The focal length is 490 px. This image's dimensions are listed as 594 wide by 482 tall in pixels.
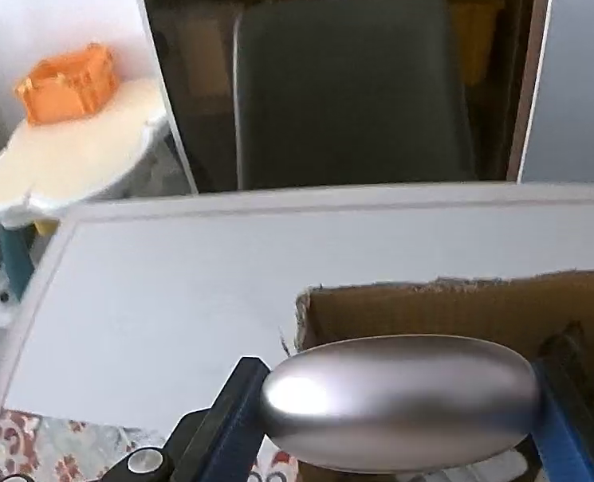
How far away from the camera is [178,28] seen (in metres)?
1.063

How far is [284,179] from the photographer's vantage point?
86.8 centimetres

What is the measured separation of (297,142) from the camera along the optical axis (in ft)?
2.753

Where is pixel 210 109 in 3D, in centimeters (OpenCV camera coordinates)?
(-22.6, -32.6, 119.3)

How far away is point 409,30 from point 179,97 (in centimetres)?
64.5

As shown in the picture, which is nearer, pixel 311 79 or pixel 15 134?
pixel 311 79

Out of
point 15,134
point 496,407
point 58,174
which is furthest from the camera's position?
point 15,134

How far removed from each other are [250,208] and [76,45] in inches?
48.82

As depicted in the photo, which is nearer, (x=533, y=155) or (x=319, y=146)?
(x=319, y=146)

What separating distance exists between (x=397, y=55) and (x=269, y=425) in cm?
76.5

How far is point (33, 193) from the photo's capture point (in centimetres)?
112.6

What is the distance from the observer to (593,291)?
0.823ft

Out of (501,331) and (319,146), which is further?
(319,146)

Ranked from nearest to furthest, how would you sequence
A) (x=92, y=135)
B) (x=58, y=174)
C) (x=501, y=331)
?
(x=501, y=331)
(x=58, y=174)
(x=92, y=135)

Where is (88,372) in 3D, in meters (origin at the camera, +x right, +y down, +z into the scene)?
(-0.209, 0.125, 0.441)

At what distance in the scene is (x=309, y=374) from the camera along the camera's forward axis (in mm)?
102

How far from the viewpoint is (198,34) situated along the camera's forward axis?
107.5 centimetres

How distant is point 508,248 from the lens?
468 millimetres

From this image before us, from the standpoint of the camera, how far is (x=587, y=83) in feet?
2.771

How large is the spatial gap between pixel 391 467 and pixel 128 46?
62.05 inches

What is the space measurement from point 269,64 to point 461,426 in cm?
77.4

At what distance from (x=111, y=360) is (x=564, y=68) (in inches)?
36.85

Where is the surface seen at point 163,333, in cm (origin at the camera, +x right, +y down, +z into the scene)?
(-13.2, 8.8, 46.1)
